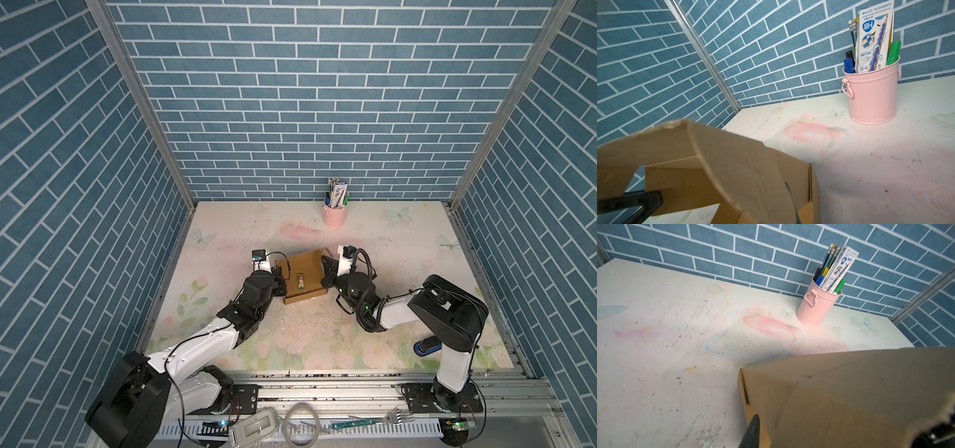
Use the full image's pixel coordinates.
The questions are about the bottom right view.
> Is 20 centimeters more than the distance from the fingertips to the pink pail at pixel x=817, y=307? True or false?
False
